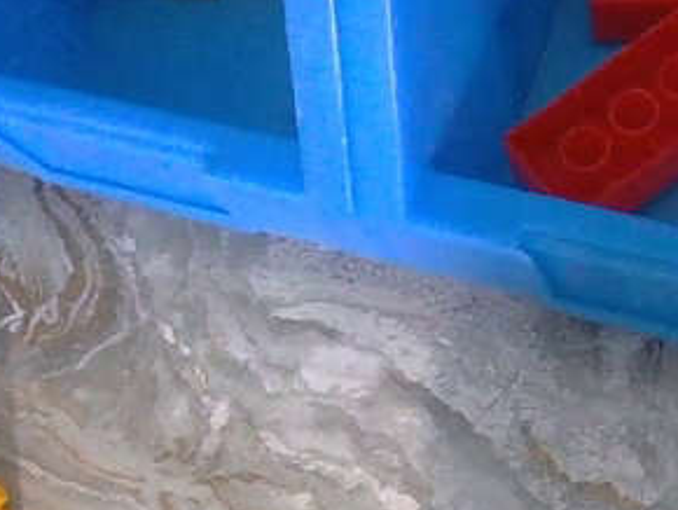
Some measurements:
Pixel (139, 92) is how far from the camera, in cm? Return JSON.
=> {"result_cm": 31.5}
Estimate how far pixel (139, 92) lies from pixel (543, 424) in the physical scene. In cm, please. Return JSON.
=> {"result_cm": 17.0}
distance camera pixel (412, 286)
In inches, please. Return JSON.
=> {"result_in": 10.3}
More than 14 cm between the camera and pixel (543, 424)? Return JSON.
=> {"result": true}
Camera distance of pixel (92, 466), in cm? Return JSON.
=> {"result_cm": 27.4}
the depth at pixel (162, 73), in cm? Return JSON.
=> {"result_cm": 31.5}
